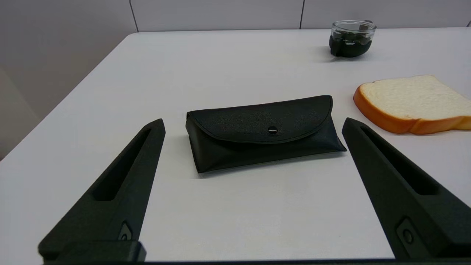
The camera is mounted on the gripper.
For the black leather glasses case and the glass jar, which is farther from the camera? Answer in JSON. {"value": "glass jar"}
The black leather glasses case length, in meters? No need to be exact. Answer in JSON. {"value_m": 0.16}
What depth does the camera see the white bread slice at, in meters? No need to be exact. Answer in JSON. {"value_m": 0.30}
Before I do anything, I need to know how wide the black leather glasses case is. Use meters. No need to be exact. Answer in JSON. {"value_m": 0.06}
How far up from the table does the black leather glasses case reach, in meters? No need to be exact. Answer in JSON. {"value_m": 0.04}
